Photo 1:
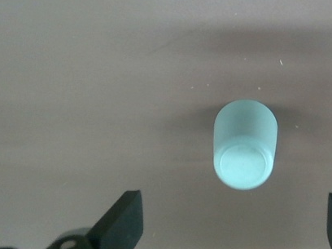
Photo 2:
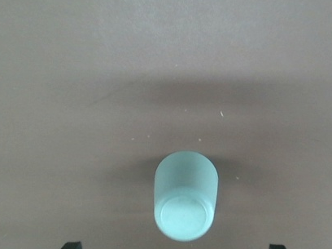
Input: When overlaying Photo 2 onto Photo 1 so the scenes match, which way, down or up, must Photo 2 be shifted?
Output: Up
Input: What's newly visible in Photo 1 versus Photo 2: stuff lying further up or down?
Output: Down
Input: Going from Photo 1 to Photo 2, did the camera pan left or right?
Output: Right
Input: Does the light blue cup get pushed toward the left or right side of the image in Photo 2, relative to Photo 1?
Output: Left
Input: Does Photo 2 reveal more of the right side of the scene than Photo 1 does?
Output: Yes
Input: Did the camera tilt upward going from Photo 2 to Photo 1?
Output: No
